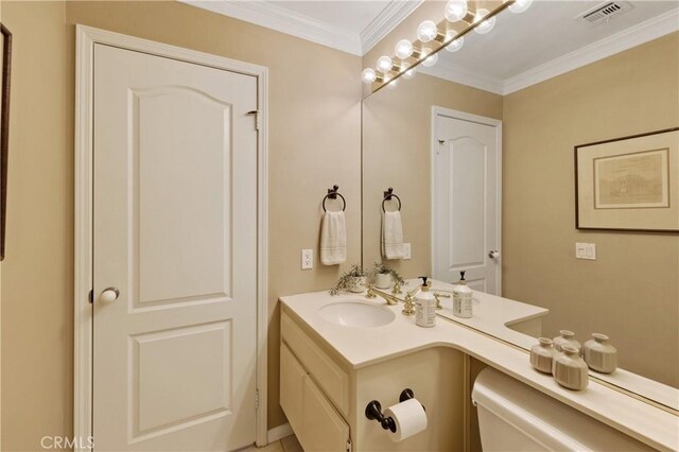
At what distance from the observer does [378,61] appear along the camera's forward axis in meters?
1.81

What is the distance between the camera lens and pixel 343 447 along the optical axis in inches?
41.8

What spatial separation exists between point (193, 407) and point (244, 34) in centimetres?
204

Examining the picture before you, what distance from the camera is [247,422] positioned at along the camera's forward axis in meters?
1.66

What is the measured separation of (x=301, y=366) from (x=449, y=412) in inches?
26.6

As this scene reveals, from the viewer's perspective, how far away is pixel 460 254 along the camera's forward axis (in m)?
1.34

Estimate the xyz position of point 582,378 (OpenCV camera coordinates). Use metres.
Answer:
(0.65, 0.41, 0.78)

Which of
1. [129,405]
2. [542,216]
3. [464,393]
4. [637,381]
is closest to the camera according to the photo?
[637,381]

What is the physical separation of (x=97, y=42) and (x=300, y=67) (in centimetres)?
98

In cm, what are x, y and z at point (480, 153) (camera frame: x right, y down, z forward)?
(60, -31, 124)

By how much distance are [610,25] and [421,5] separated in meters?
1.01

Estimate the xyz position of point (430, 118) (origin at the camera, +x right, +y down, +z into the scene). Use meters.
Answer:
(0.46, -0.55, 1.50)

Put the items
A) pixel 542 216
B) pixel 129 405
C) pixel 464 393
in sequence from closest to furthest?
pixel 542 216
pixel 464 393
pixel 129 405

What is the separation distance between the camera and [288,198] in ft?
5.70

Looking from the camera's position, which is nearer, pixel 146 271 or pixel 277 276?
pixel 146 271

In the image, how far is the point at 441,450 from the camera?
1.15m

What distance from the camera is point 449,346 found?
1.12 m

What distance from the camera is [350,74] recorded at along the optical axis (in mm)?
1958

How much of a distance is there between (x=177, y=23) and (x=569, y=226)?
6.39ft

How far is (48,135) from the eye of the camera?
111 cm

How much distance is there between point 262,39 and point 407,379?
187 centimetres

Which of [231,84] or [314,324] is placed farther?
[231,84]
